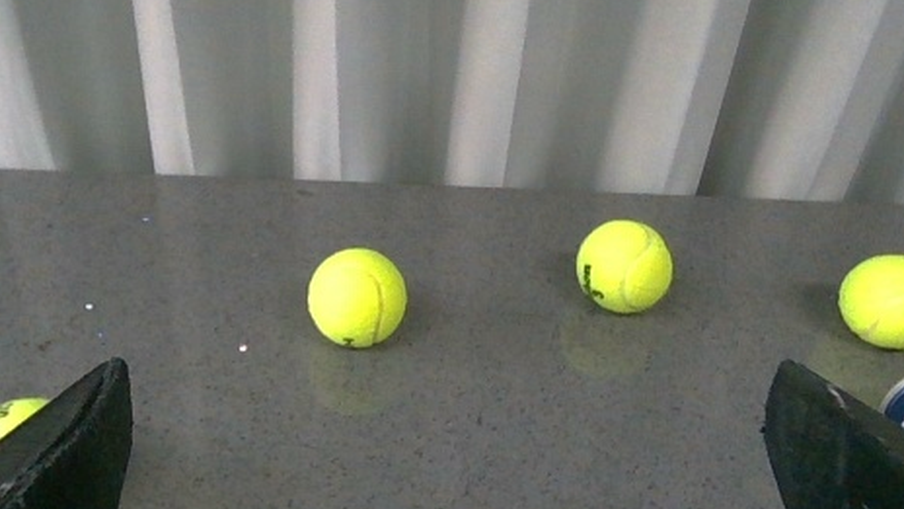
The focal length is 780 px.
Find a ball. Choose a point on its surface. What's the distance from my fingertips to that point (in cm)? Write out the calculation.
Where the fingertips would meet: at (439, 393), depth ~ 10.2 cm
Ball: at (893, 297), depth ~ 53.2 cm
Ahead = object depth - fingertip depth = 53.2 - 10.2 = 43.0 cm
Right of the fingertips ~ 35.2 cm
Down from the fingertips ~ 2.6 cm
Straight-line distance = sqrt(ahead**2 + right**2 + down**2) = sqrt(43.0**2 + 35.2**2 + 2.6**2) = 55.6 cm
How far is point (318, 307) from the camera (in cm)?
52.0
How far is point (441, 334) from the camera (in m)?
0.56
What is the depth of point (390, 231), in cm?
67.7
